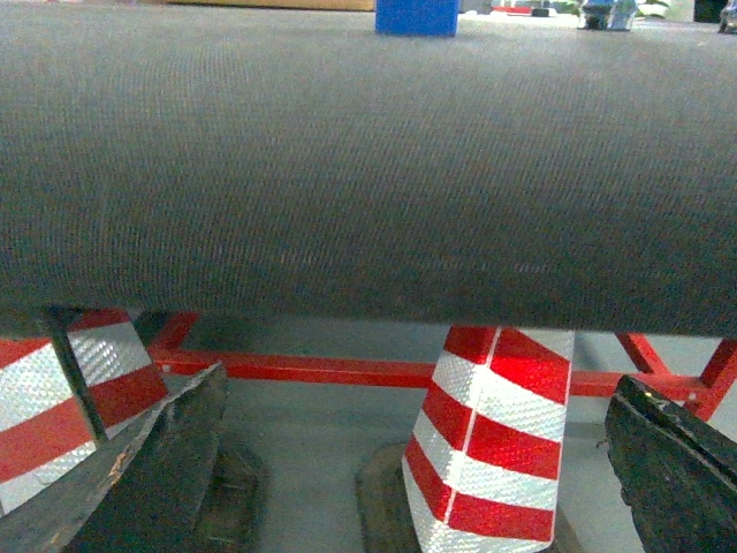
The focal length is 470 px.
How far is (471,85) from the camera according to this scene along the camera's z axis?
151mm

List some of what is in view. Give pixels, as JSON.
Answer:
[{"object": "solid blue block", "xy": [417, 17]}]

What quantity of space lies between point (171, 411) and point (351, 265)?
0.07 m

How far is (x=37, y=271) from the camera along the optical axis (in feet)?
0.44

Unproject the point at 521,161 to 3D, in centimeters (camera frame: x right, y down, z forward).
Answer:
(4.0, -3.6, 13.2)

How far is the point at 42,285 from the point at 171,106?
0.07 meters

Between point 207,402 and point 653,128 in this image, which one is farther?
point 653,128

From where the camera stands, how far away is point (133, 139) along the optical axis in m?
0.13

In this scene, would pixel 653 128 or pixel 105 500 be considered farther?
pixel 653 128

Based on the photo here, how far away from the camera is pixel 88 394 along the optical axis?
1.645 ft

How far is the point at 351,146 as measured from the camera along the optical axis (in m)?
0.13

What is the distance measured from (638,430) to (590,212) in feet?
0.21

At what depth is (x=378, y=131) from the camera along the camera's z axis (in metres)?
0.13

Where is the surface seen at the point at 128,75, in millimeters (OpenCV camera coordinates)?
(-79, -67, 146)

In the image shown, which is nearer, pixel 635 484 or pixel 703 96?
pixel 635 484

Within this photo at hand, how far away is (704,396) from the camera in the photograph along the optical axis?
996 mm

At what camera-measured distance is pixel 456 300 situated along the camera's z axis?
141 millimetres

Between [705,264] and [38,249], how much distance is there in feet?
0.62
